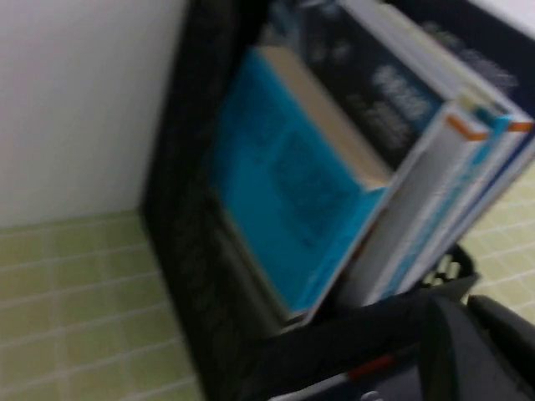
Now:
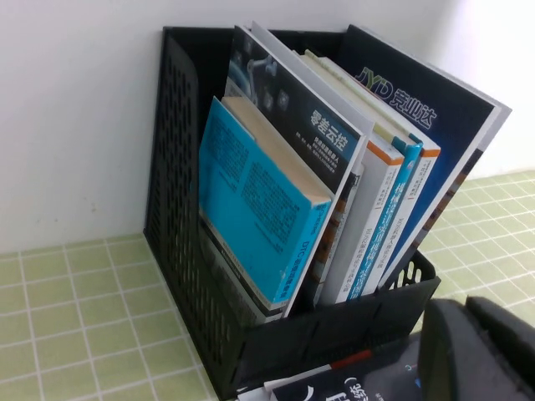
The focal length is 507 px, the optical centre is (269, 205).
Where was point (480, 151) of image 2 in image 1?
out of view
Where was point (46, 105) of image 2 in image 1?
[25, 56]
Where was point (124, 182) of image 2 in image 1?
[118, 152]
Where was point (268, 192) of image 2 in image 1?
[302, 172]
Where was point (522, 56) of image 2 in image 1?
out of view
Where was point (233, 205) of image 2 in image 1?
[254, 185]
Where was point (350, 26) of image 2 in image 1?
out of view
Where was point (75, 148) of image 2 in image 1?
[60, 110]
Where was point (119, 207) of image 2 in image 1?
[112, 181]
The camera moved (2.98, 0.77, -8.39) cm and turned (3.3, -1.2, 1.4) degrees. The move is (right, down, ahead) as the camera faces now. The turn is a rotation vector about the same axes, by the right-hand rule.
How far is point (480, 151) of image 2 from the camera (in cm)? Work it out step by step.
Same point in image 1: out of view, so can't triangulate
Estimated depth: about 49.0 cm
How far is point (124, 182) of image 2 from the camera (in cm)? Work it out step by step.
Same point in image 1: (118, 152)
Lens distortion: small
Corrected for the turn = (118, 152) rotated by (-3.3, 1.2, -1.4) degrees = (129, 185)
Disparity in x = 129 - 124 = 5 px, too small to triangulate
Estimated depth: about 62.1 cm
